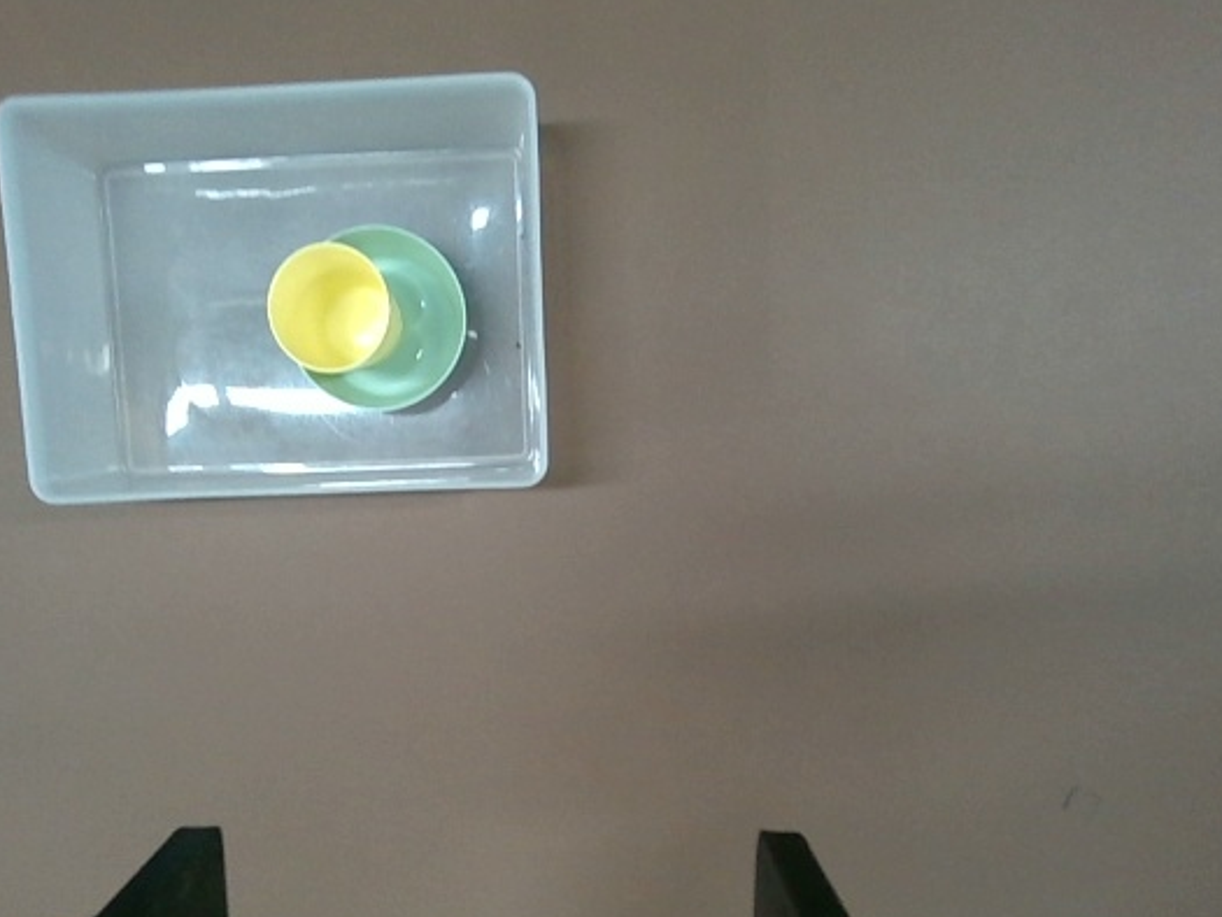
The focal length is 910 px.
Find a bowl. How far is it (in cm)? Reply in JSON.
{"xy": [420, 329], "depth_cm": 59.9}
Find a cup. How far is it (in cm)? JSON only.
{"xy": [329, 303], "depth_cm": 57.6}
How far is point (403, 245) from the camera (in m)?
0.583
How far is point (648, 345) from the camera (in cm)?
63.4
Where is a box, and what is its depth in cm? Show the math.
Pixel: (52, 280)
Endpoints: (264, 87), (282, 494)
Span in pixels = √((282 − 264)² + (494 − 87)²) = 407 px
Real span ≈ 26.4 cm
Depth = focal length × real span / span in pixels = 910 × 26.4 / 407 = 59.0 cm
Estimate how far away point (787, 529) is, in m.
0.648
